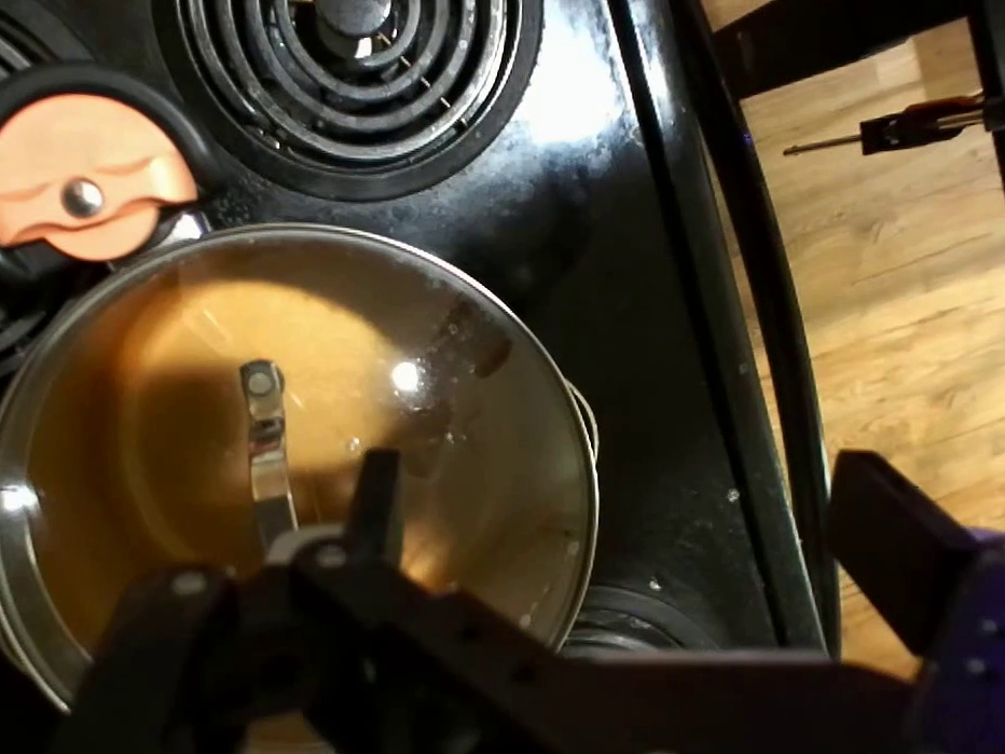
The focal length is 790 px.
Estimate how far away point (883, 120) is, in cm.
50.7
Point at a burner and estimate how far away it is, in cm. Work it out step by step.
Pixel: (355, 93)
Opposite edges: (189, 99), (518, 99)
Apparent span = 518 − 189 = 329 px
Real span ≈ 16.0 cm
Depth = focal length × real span / apparent span = 790 × 16.0 / 329 = 38.4 cm
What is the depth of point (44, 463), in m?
0.326
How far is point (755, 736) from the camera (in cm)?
8.4
